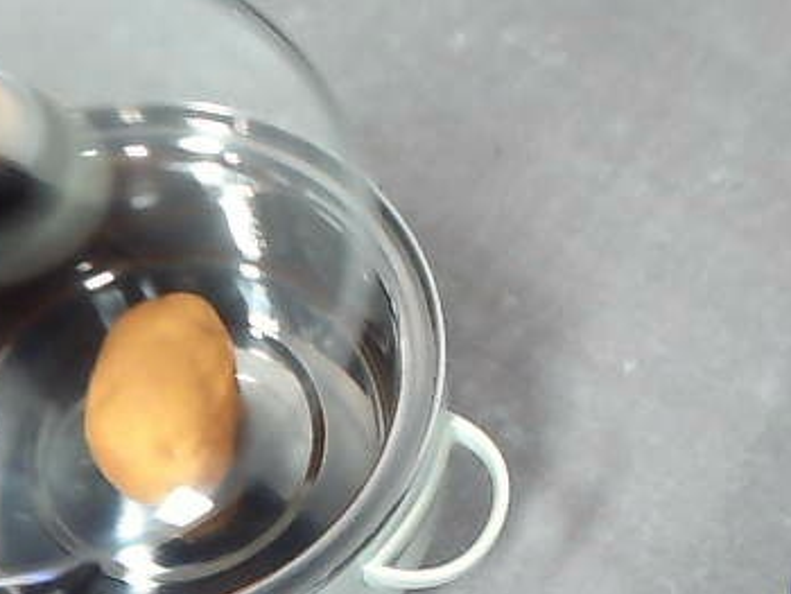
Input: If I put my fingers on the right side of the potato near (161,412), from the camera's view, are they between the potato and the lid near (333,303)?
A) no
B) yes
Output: B
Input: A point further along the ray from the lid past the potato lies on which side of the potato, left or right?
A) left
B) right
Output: A
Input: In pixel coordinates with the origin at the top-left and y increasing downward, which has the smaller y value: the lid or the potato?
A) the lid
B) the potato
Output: A
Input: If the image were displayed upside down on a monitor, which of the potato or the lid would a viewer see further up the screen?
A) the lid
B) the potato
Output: B
